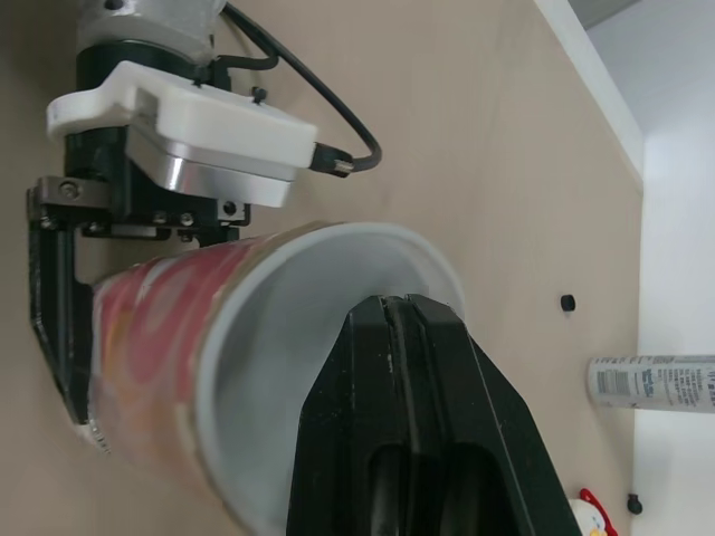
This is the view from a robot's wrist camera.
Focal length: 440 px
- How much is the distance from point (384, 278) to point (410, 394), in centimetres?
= 4.6
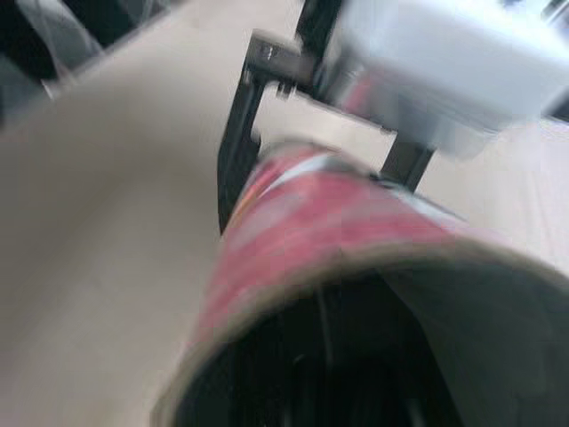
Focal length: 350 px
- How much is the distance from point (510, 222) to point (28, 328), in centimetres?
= 36.4
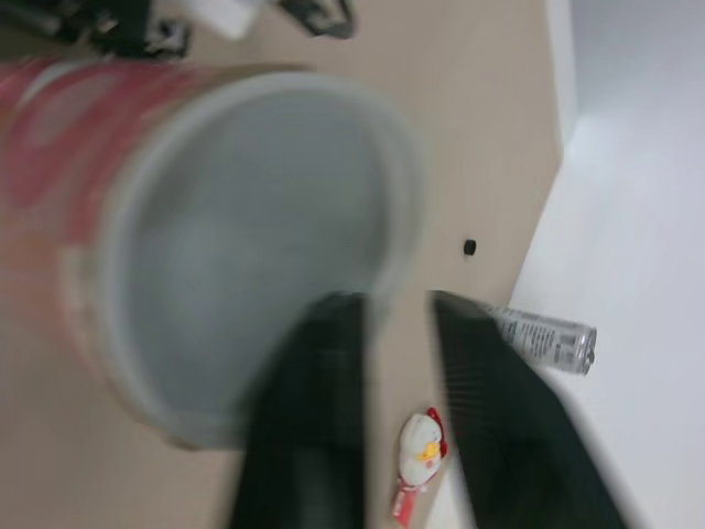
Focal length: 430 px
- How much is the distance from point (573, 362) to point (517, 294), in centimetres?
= 21.9
